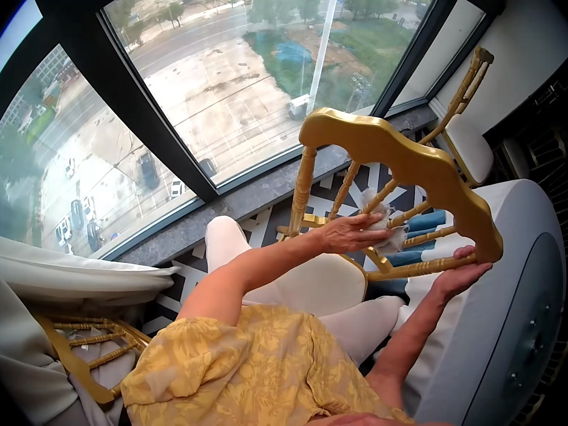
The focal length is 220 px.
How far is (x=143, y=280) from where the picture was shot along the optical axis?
72.8 centimetres

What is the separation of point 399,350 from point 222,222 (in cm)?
63.2

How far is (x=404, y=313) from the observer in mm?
587

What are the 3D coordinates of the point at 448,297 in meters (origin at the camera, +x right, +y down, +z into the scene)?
(0.314, 0.164, 0.304)

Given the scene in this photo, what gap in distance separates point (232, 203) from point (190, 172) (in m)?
0.336

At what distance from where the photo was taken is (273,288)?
0.585m

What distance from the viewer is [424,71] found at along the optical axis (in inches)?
45.61

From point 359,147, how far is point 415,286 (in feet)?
1.848

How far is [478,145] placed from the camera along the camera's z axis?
80.6 cm

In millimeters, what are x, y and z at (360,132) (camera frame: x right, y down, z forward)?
(105, -112, 274)

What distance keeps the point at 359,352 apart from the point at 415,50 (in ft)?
3.661

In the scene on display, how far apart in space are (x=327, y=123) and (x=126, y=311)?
1042 mm

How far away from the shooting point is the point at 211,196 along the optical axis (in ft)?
3.034

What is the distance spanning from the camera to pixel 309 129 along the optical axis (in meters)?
0.286

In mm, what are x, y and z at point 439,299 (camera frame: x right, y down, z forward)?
(297, 167, 314)

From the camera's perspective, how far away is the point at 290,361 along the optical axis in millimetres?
256

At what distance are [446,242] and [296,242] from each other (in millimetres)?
623

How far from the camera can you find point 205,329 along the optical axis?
8.21 inches
